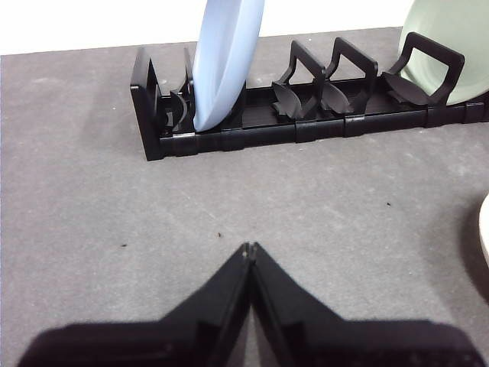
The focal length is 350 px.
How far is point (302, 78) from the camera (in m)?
0.514
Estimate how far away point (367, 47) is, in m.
0.627
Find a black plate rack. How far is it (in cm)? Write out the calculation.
Pixel: (322, 108)
Edge pixels: (135, 105), (462, 67)
Apparent span = sqrt((462 - 135)^2 + (105 - 67)^2) = 329 px
Real span: about 34.0 cm
Distance = focal length * real span / apparent span = 350 * 34.0 / 329 = 36.2 cm
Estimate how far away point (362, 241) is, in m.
0.267
